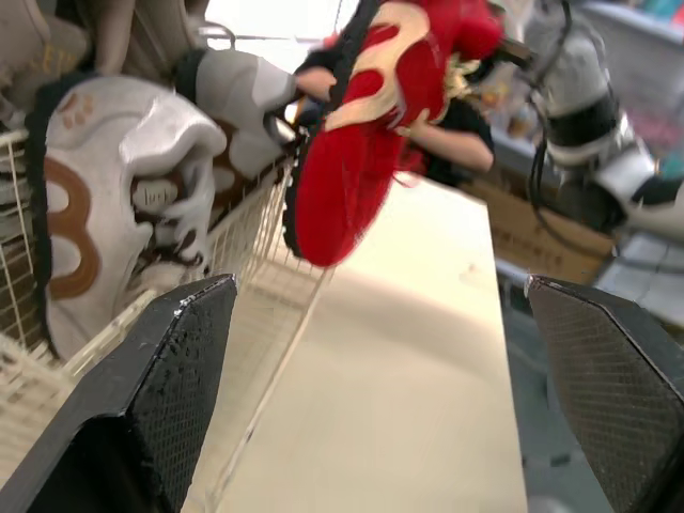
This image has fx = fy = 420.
Of the spot at (x=91, y=310) and the spot at (x=460, y=313), the camera is farther from the spot at (x=460, y=313).
The camera sees the spot at (x=177, y=152) at a depth of 6.5in.
The spot at (x=170, y=48) and the spot at (x=249, y=291) differ in depth, and the closer of them is the spot at (x=170, y=48).
The camera is separated from the spot at (x=389, y=151) by 9.3in.
